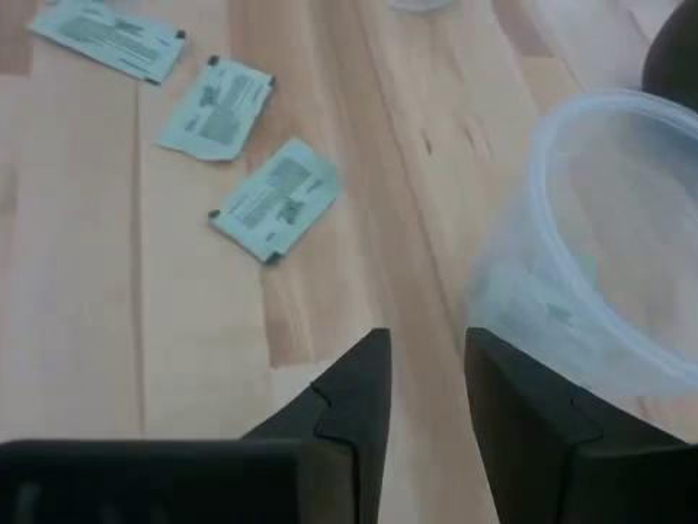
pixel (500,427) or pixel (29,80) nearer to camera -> I'd say pixel (500,427).
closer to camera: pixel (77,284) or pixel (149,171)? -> Pixel (77,284) is in front.
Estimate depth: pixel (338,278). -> 20.3 cm from the camera.
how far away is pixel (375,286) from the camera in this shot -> 20.5 cm or so.
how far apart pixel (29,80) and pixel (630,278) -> That's roughly 30.0 cm.
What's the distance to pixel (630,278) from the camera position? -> 23.3 cm from the camera.
